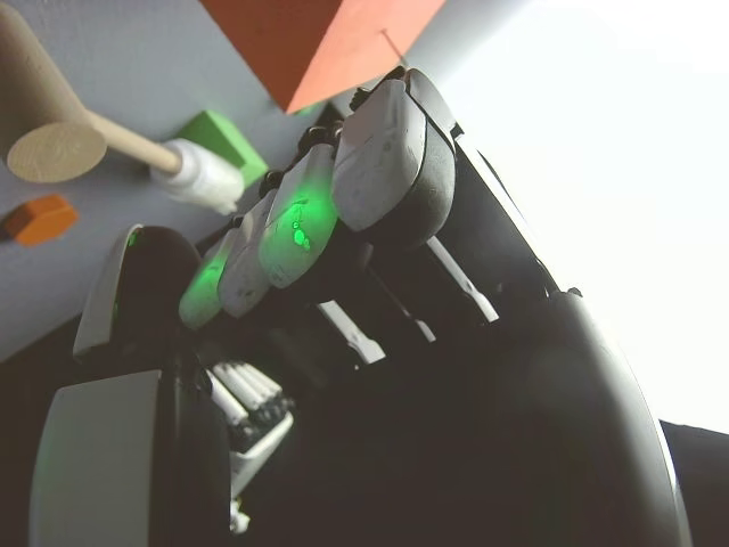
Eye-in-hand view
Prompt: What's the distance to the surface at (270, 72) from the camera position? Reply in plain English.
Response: Close to 20.3 cm.

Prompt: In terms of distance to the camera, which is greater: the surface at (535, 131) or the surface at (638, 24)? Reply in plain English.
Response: The surface at (535, 131) is the farther one.

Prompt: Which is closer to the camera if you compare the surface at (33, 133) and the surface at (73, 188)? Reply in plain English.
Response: The surface at (33, 133), I think.

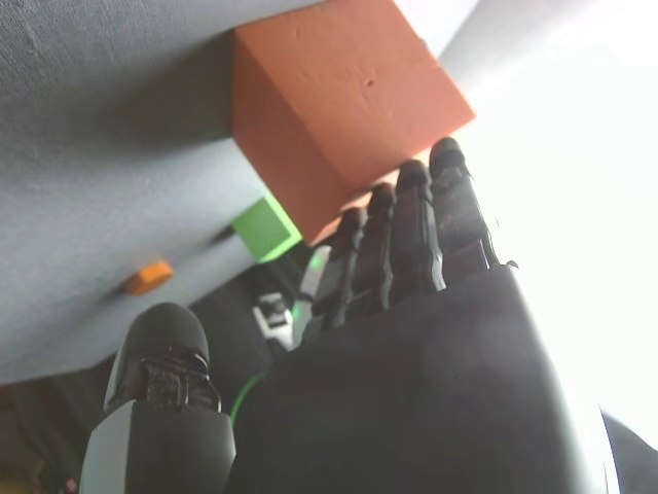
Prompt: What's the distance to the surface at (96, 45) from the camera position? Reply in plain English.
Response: Close to 12.8 cm.

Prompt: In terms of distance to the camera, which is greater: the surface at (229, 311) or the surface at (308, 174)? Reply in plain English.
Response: The surface at (229, 311) is the farther one.

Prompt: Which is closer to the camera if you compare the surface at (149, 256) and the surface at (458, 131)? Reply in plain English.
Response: The surface at (458, 131), I think.

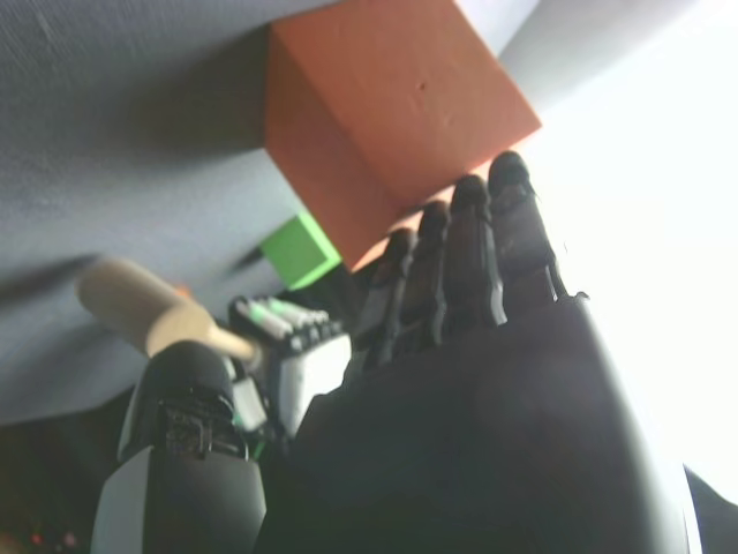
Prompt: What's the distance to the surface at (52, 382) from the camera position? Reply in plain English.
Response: Close to 39.7 cm.

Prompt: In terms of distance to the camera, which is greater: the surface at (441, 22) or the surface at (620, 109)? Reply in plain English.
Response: The surface at (620, 109) is the farther one.

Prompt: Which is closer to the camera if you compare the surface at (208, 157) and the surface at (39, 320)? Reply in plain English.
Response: The surface at (208, 157), I think.

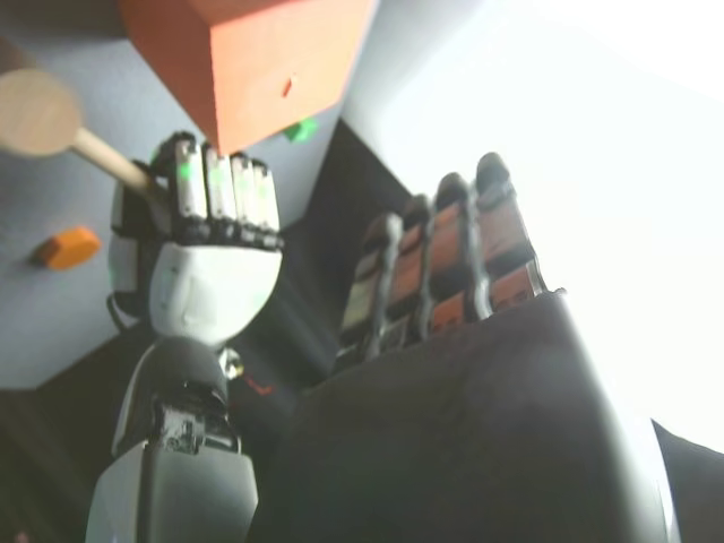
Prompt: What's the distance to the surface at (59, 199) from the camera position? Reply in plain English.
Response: Close to 31.9 cm.

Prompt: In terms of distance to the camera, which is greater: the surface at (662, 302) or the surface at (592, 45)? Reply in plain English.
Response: The surface at (662, 302) is the farther one.

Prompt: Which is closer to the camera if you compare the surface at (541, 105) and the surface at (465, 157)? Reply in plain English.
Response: The surface at (541, 105), I think.

